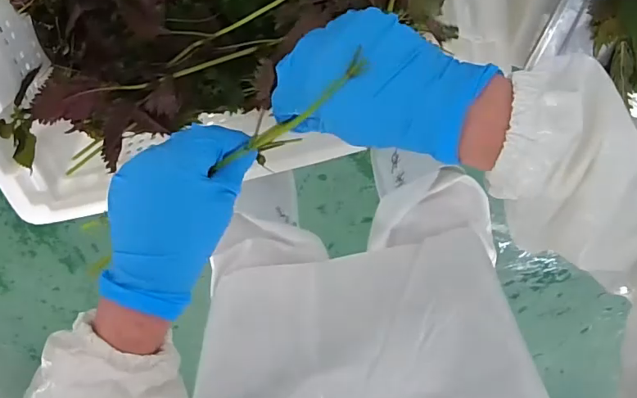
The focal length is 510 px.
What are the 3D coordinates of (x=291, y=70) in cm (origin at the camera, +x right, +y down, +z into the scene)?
(-1.7, -8.1, 31.0)

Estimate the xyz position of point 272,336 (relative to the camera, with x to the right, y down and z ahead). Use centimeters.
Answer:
(-4.7, 15.1, 53.8)

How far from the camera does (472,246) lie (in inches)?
23.10

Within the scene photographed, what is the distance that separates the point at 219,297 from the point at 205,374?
12.2cm

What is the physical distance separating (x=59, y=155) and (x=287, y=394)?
399mm

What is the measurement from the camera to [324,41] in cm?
30.4

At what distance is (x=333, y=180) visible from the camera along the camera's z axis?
1.07 m

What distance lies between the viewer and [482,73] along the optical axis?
27.6 centimetres

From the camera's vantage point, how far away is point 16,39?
502mm

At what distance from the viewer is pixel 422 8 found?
0.38 metres

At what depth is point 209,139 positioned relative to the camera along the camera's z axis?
30.6 centimetres

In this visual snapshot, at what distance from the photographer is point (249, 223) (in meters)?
0.68

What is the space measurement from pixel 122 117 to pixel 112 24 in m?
0.11

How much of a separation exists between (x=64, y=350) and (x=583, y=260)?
307 mm

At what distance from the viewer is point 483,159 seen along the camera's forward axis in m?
0.27

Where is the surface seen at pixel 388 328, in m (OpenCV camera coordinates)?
(0.076, 0.138, 0.521)

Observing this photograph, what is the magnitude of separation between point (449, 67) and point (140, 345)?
0.791 ft
